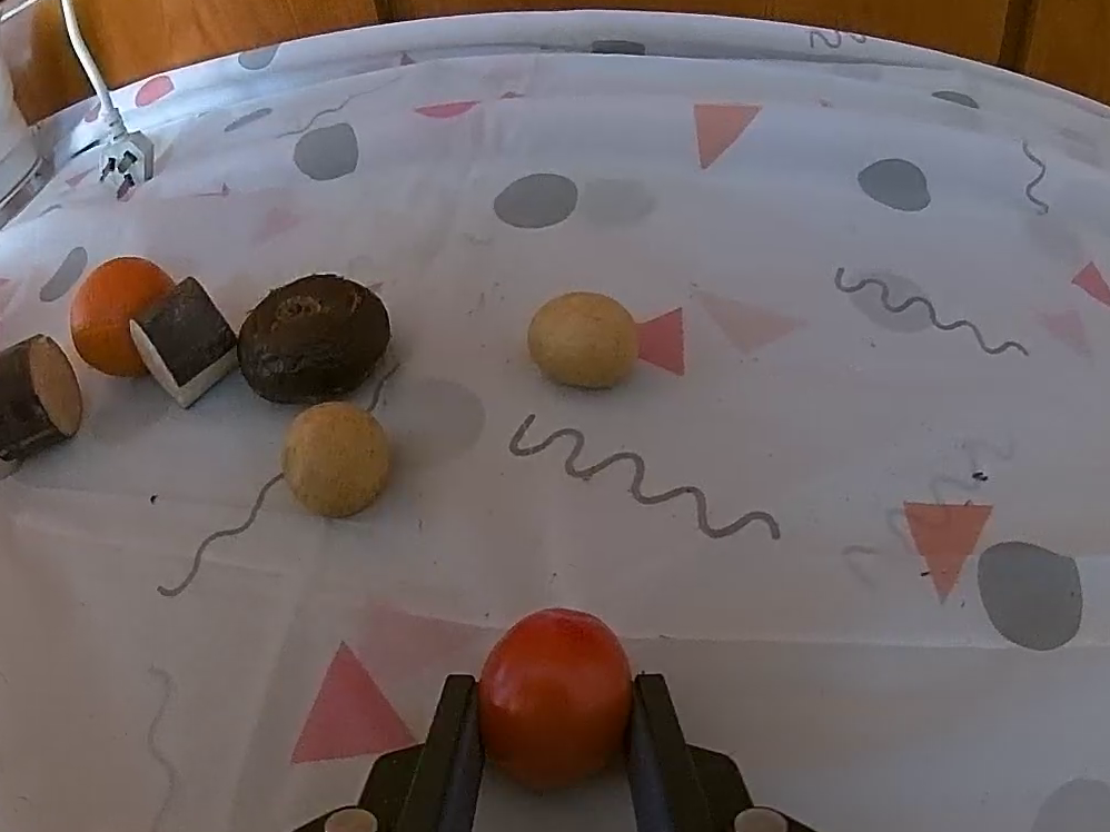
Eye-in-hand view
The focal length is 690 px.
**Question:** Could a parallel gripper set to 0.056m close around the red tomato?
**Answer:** Yes.

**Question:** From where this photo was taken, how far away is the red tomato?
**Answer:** 0.107m.

